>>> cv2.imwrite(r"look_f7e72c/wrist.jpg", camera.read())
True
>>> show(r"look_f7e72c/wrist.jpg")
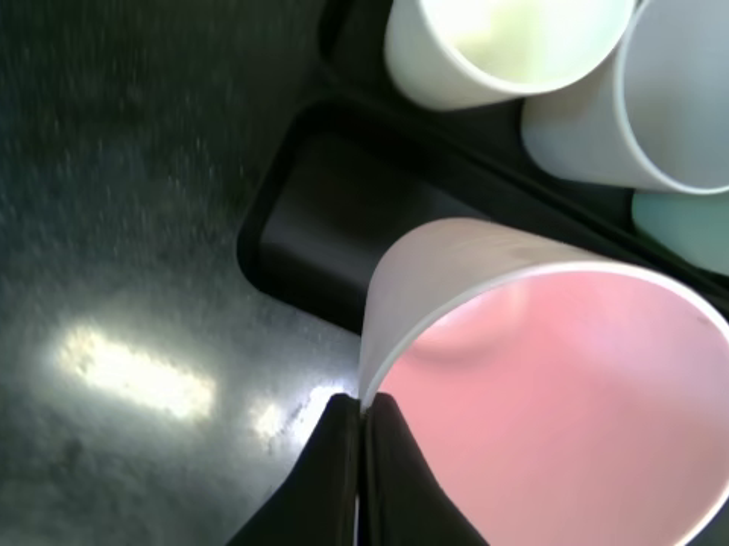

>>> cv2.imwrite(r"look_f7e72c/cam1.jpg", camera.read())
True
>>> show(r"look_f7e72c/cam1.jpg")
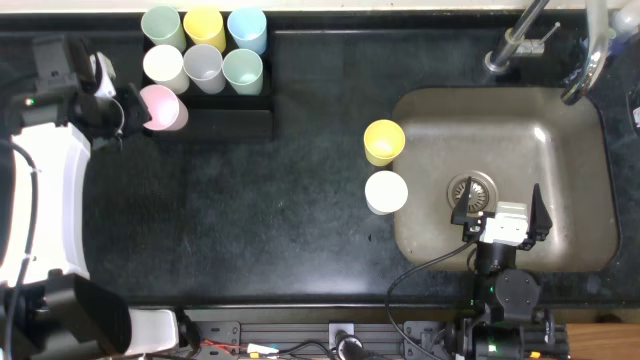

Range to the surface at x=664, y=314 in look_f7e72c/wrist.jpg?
about 11.3cm
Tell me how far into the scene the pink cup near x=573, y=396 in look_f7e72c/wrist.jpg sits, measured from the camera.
about 14.2cm
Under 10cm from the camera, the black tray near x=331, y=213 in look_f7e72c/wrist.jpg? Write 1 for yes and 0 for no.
0
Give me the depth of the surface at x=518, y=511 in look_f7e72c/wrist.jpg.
about 12.5cm
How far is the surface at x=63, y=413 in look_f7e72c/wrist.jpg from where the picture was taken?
about 22.3cm
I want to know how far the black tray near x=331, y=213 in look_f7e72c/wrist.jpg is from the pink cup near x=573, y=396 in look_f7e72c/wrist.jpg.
about 14.0cm
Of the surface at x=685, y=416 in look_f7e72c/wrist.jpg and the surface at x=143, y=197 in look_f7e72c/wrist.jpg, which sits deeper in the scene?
the surface at x=143, y=197 in look_f7e72c/wrist.jpg
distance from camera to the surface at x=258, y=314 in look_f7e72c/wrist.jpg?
about 23.8cm
